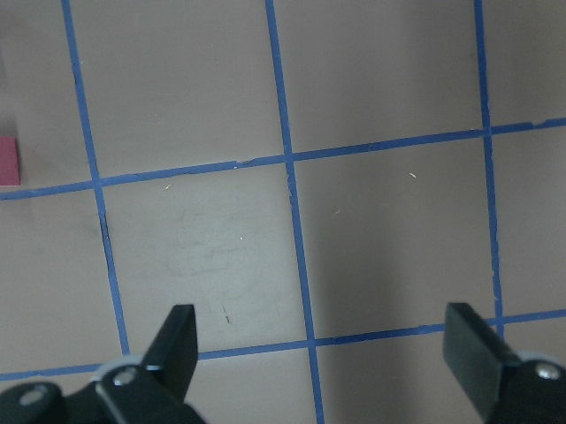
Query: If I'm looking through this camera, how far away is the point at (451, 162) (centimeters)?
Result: 49.7 centimeters
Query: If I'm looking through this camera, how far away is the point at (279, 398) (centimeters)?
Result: 53.8 centimeters
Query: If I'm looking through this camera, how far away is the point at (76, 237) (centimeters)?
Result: 51.6 centimeters
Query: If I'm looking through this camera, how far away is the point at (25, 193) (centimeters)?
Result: 51.0 centimeters
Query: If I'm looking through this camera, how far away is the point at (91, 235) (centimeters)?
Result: 51.6 centimeters
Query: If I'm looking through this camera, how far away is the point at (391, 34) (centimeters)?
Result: 48.0 centimeters
